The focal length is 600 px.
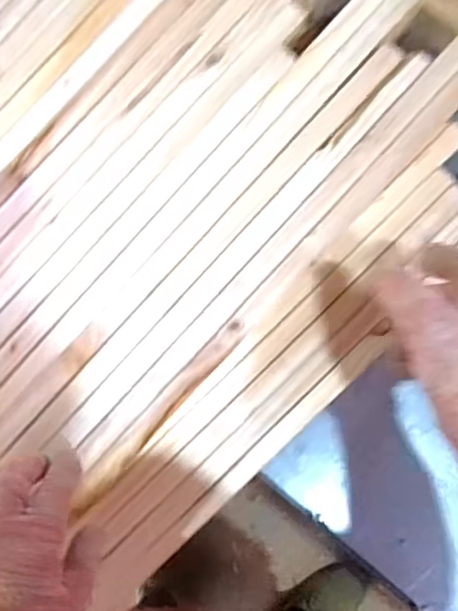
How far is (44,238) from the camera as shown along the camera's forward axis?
0.469m

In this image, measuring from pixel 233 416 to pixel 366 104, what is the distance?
10.22 inches

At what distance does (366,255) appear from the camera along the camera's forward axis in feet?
1.792

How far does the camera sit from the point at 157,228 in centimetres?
48.7

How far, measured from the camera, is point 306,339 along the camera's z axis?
0.530m

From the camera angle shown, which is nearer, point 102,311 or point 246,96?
point 102,311

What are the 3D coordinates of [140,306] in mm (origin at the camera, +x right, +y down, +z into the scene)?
(-70, 2, 471)

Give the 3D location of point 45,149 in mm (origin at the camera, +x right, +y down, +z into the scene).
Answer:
(-148, -122, 487)

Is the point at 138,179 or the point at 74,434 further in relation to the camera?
the point at 138,179

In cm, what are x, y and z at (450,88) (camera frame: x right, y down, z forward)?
(16.3, -16.1, 54.9)

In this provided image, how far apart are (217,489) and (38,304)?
0.213 metres

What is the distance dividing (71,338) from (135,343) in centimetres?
5.0

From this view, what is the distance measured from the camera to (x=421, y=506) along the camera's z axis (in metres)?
0.553

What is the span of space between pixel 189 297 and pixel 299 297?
0.104 meters

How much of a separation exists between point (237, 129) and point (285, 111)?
3.8cm

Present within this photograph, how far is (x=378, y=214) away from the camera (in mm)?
552

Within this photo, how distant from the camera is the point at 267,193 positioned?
500 mm

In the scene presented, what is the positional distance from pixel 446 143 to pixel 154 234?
10.23 inches

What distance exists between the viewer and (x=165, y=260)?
48.1 cm

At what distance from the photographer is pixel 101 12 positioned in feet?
1.687

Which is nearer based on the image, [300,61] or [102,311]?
[102,311]
